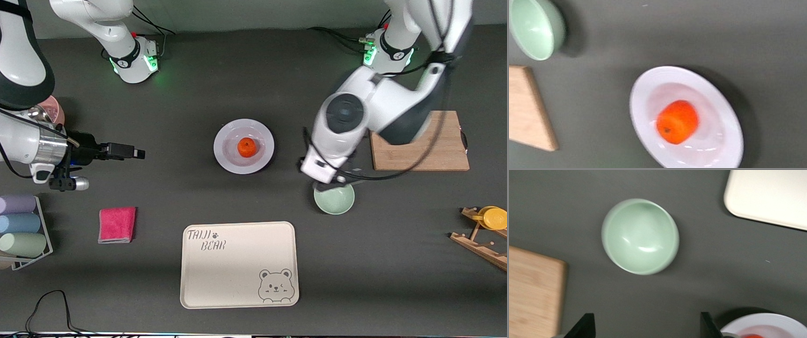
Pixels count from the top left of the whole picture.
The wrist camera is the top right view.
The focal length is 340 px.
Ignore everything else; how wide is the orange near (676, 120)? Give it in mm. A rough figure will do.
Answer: About 72 mm.
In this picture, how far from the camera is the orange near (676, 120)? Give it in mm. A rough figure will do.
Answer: About 539 mm.
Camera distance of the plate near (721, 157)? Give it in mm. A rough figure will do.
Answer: About 553 mm.
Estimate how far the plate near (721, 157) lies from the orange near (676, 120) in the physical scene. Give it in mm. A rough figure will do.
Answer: About 96 mm.
